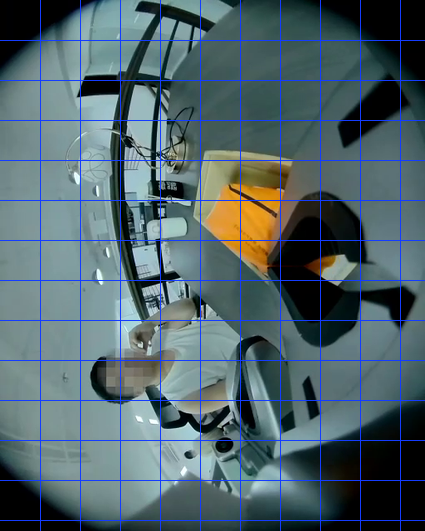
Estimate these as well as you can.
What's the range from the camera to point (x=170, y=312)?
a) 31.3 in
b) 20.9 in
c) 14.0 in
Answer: b)
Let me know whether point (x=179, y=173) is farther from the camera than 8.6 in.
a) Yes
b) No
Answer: a)
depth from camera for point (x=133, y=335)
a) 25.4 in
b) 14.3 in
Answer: b)
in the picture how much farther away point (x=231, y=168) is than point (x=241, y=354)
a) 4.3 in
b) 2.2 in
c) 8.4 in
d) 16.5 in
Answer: a)
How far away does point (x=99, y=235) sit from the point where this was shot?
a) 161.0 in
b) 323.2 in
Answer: a)
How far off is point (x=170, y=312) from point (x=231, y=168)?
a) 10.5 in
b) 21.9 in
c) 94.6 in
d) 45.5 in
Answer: b)
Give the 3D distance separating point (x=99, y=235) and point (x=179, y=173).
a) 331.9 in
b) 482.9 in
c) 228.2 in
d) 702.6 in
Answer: c)
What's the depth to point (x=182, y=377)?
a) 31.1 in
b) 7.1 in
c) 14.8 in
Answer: c)
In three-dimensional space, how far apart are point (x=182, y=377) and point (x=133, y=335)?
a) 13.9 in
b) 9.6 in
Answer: b)
